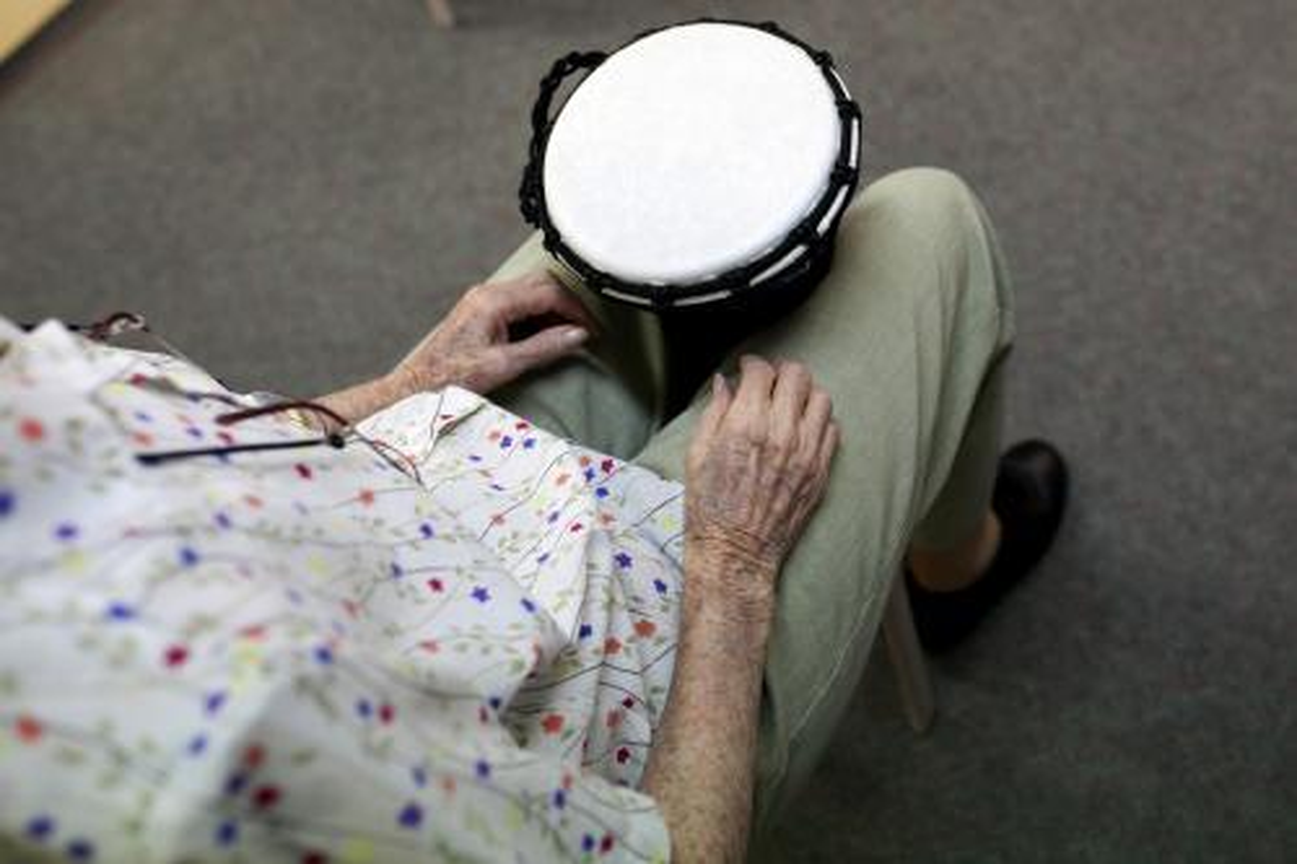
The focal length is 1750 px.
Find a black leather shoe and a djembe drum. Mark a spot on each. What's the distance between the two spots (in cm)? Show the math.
Black leather shoe: pixel (1015, 551), depth ≈ 142.4 cm
Djembe drum: pixel (696, 172), depth ≈ 105.5 cm
Offset across the image ≈ 37.1 cm
Depth offset = 142.4 - 105.5 = 36.9 cm
Distance = √(offset across the image² + depth offset²) = √(37.1² + 36.9²) = 52.3 cm
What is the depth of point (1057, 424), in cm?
150.7
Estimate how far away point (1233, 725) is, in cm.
133.1
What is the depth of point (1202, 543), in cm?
141.3
